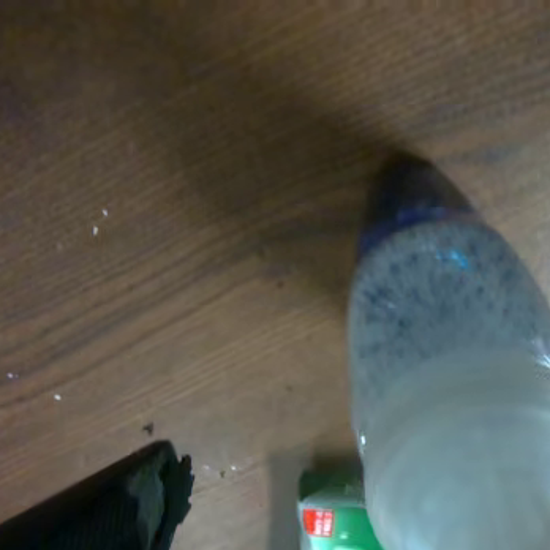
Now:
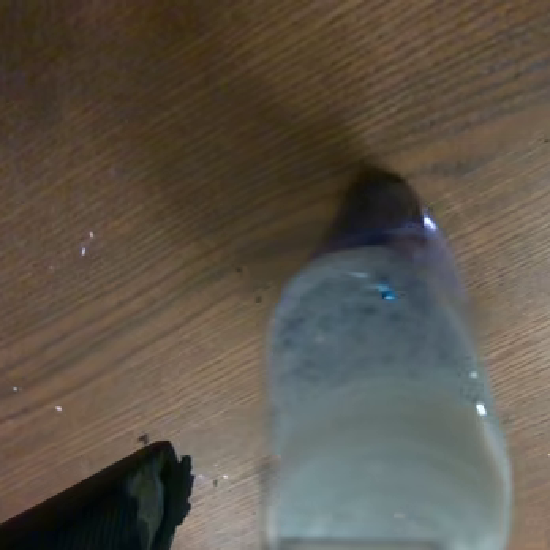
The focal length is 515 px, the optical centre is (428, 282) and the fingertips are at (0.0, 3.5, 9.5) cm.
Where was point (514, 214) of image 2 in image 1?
[541, 203]
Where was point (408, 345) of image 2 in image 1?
[494, 318]
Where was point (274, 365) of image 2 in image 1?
[356, 338]
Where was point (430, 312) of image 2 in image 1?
[516, 285]
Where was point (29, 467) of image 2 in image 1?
[20, 459]
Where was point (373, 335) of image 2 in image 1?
[461, 308]
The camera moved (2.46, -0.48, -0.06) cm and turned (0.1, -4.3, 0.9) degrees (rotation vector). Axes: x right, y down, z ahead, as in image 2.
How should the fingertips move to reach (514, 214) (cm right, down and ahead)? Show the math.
Same point in image 1: (541, 203)
Lens distortion: small
Corrected for the turn = (541, 203) rotated by (-0.1, 4.3, -0.9) degrees = (581, 200)
Parallax in x = 581 - 514 = 67 px
Pixels from centre = 581 - 428 = 153 px
Depth = (focal length * move right - pixels from centre * move ahead) / parallax = (515 * 2.46 - 153 * (-0.06)) / 67 = (1266.9 - (-9.18)) / 67 = 1276.08 / 67 = 19.0 cm
Right of the camera = (x - centre x) * depth / focal length = (514 - 428) * 19.0 / 515 = 3.2 cm
Down from the camera = (y - centre y) * depth / focal length = (214 - 282) * 19.0 / 515 = -2.5 cm
Offset = (right, down, depth) - fingertips = (3.2, -2.5, 19.0) - (0.0, 3.5, 9.5) = (3.2, -6.0, 9.5) cm
Would the fingertips close on that exact spot? no
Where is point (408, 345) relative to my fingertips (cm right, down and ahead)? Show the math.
Same point in image 1: (494, 318)
Lens distortion: small
Corrected for the turn = (494, 318) rotated by (-0.1, 4.3, -0.9) degrees = (534, 318)
Parallax in x = 534 - 408 = 126 px
Pixels from centre = 534 - 428 = 106 px
Depth = (focal length * move right - pixels from centre * move ahead) / parallax = (515 * 2.46 - 106 * (-0.06)) / 126 = (1266.9 - (-6.36)) / 126 = 1273.26 / 126 = 10.1 cm
Right of the camera = (x - centre x) * depth / focal length = (408 - 428) * 10.1 / 515 = -0.4 cm
Down from the camera = (y - centre y) * depth / focal length = (345 - 282) * 10.1 / 515 = 1.2 cm
Offset = (right, down, depth) - fingertips = (-0.4, 1.2, 10.1) - (0.0, 3.5, 9.5) = (-0.4, -2.3, 0.6) cm
Would the fingertips close on that exact spot? no
